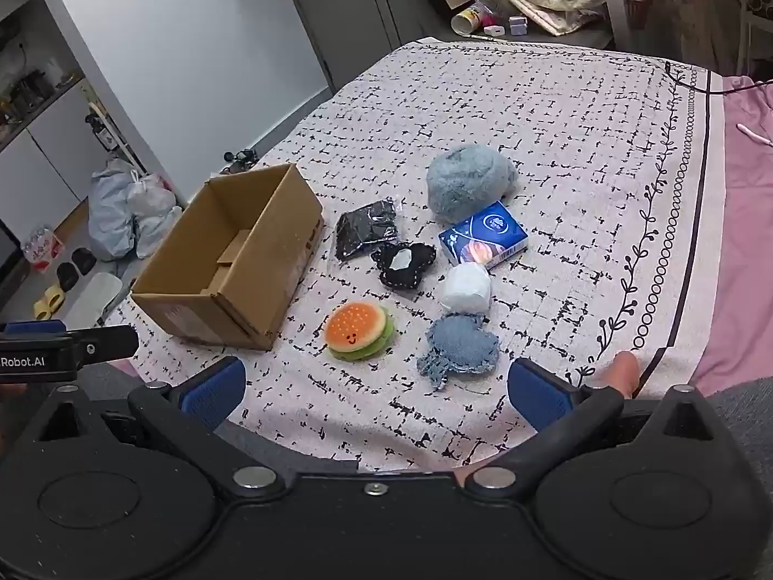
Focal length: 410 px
- If the photo were mistakenly rotated 180 degrees and then flipped left-to-right, which side of centre would the cardboard box at (210,249) be on, right or left?
A) right
B) left
- B
- Would a sleeve tailored to the cardboard box at (210,249) be too loose on the fluffy light-blue plush at (468,178)?
A) no
B) yes
- B
- Which vertical line of a 3x3 composition grid lies farther from the cardboard box at (210,249): left or right?
A) left
B) right
- B
- Which would leave more of the scene visible when the robot holds it up to its camera, the fluffy light-blue plush at (468,178) or the cardboard box at (210,249)?
A) the fluffy light-blue plush
B) the cardboard box
- A
